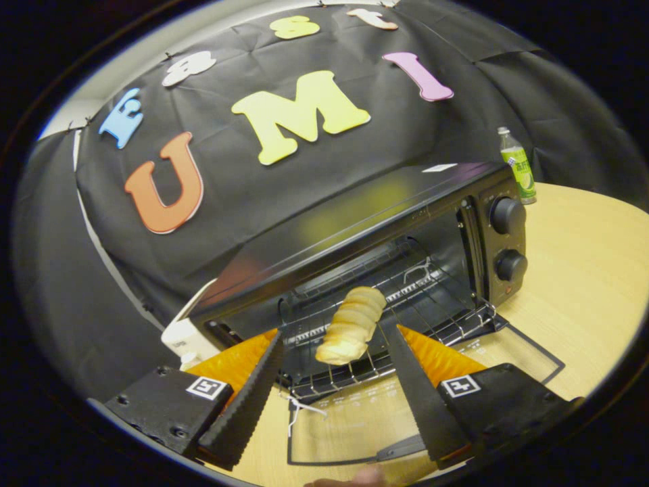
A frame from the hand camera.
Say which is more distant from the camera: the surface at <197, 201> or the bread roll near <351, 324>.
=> The surface at <197, 201>.
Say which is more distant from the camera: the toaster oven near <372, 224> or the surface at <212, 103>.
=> The surface at <212, 103>.
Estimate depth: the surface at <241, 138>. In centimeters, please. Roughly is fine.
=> Around 52 cm.
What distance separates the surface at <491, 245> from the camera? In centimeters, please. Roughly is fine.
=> Around 16 cm.
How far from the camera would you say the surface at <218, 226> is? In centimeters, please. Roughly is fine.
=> Around 56 cm.
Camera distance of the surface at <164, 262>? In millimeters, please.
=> Around 564 mm.
